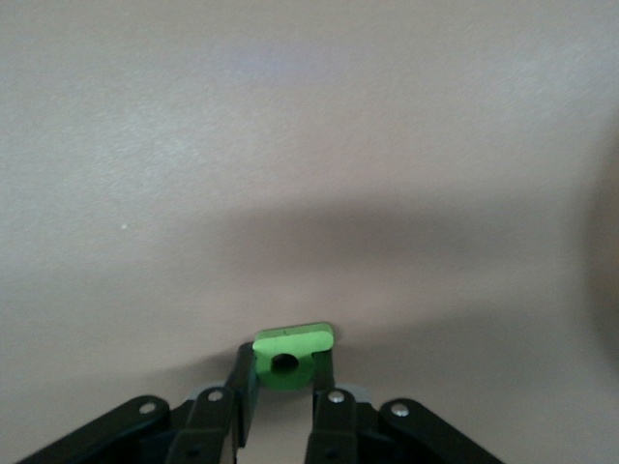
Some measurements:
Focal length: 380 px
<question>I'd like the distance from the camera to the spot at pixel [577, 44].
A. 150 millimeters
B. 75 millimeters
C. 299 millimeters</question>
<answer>A</answer>
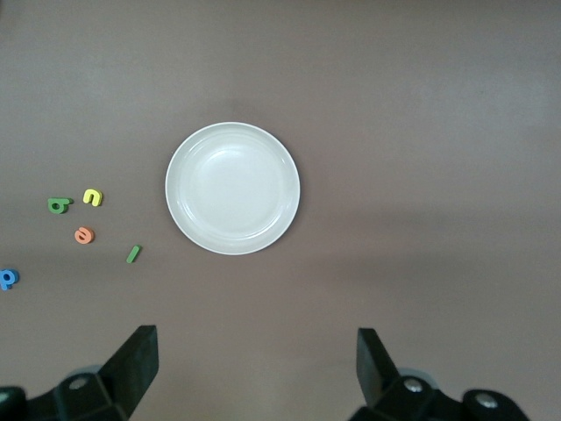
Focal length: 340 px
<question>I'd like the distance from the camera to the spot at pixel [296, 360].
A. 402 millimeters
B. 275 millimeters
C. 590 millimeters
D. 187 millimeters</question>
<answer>C</answer>
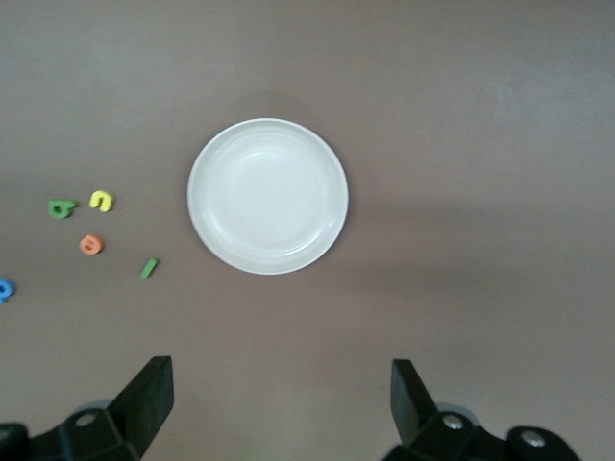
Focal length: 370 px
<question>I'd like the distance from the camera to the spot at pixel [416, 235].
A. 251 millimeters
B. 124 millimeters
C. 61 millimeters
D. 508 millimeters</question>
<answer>D</answer>
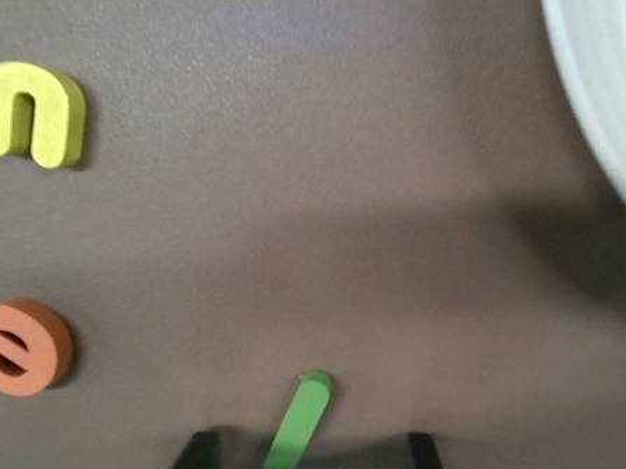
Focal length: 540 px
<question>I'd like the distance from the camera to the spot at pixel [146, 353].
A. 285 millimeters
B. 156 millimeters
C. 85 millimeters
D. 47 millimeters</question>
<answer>B</answer>
